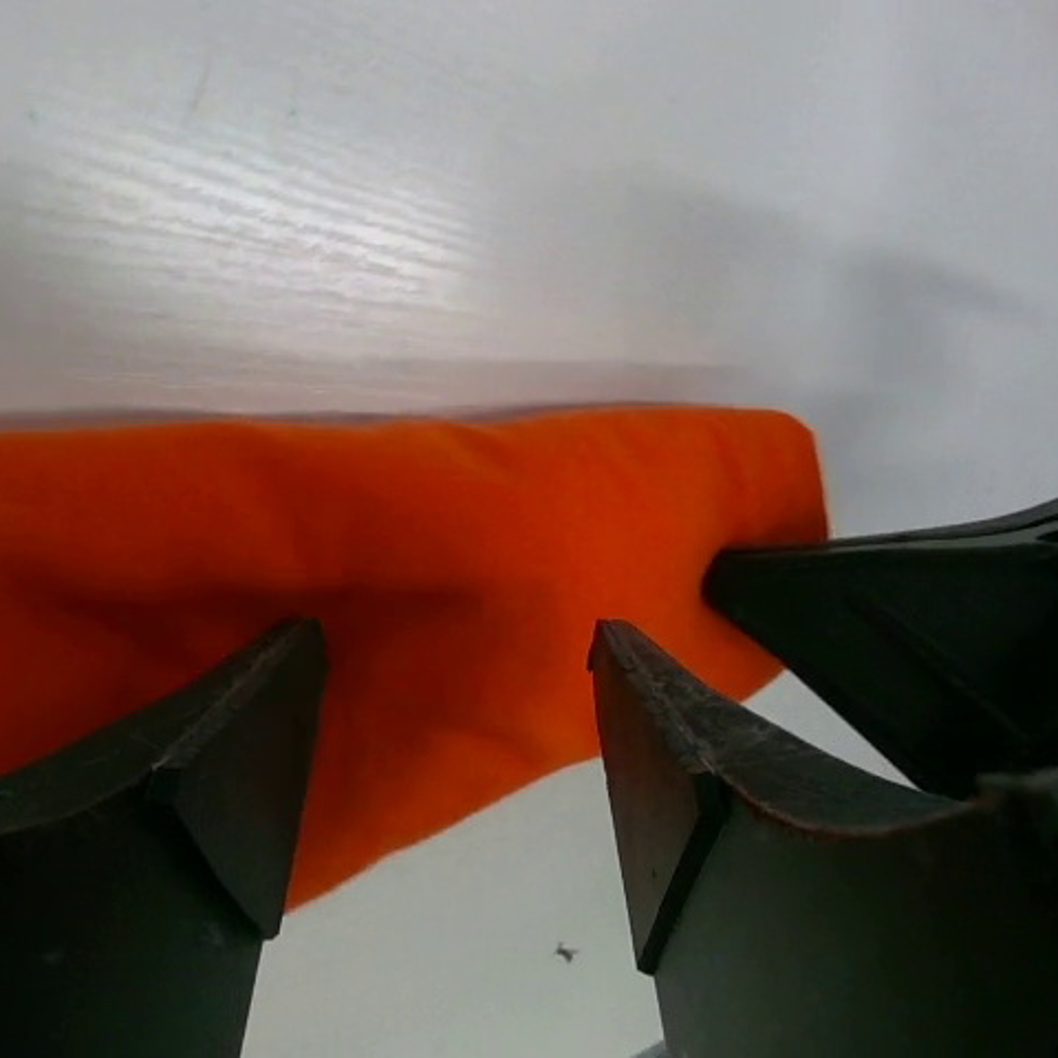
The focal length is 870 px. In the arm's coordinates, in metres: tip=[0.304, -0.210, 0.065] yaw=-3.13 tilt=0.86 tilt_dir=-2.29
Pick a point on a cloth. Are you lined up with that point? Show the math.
Cloth: at (329, 552)
Going straight down, the gripper lands at: (388, 600)
Gap right in the image ~ -0.011 m
Gap up in the image ~ 0.011 m
Image right, in the arm's axes = (cos(yaw), sin(yaw)) = (cos(-3.13), sin(-3.13)) = (-1.000, -0.012)
Image up, in the arm's axes = (-sin(yaw), cos(yaw)) = (0.012, -1.000)
Move = gap right * image right + gap up * image up = -0.011 * (-1.000, -0.012) + 0.011 * (0.012, -1.000) = (0.011, -0.011) m
New position = tip + move = (0.304, -0.210) + (0.011, -0.011) = (0.315, -0.221) m
Distance to move = sqrt(0.011**2 + (-0.011)**2) = 0.016 m
Lined up (within 0.02 m)? 0.016 < 0.02, so yes
